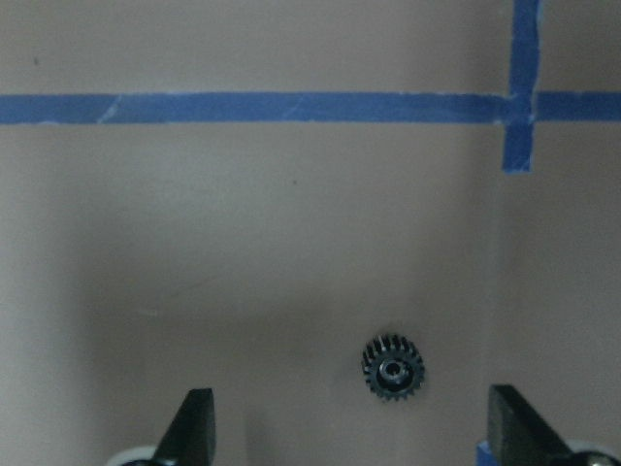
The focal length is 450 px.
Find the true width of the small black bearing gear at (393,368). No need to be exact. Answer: 2cm
